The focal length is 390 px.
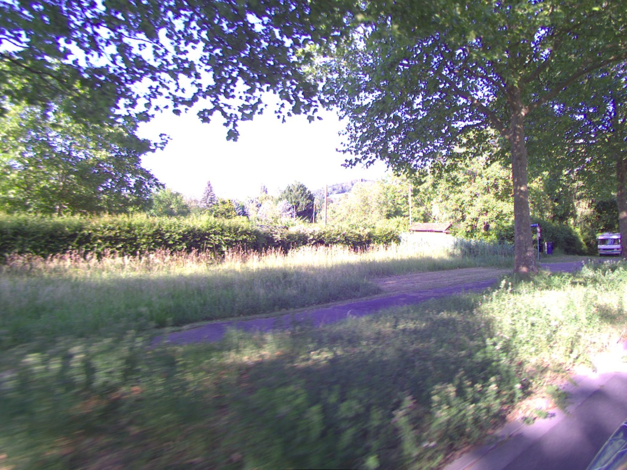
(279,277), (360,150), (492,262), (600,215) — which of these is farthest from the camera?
(600,215)

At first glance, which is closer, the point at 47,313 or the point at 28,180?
the point at 47,313

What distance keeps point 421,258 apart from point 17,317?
69.4ft

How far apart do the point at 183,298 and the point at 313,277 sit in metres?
5.10

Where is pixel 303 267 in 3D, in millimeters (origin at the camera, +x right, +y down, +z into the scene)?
(-442, 1408, 17618)

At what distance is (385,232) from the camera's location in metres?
32.4

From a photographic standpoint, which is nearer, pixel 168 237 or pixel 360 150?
pixel 360 150

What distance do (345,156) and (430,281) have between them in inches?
323

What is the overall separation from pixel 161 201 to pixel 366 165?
3644cm

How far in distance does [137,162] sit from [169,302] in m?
14.9

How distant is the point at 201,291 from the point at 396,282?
371 inches

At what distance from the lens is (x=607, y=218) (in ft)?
167

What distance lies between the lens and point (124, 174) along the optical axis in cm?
2104

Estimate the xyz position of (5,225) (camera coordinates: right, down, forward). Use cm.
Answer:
(-1137, -33, 1465)

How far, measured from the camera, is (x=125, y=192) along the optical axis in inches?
807

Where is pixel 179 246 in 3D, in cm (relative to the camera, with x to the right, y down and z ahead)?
(-630, 50, 1845)

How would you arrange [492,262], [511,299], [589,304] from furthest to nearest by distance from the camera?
[492,262]
[511,299]
[589,304]

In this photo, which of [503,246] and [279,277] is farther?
[503,246]

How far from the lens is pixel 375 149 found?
14496 millimetres

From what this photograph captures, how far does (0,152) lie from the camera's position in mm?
16460

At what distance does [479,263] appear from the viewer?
28.0m

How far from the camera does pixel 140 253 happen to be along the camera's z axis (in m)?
17.6

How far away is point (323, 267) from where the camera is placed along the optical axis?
1832 cm
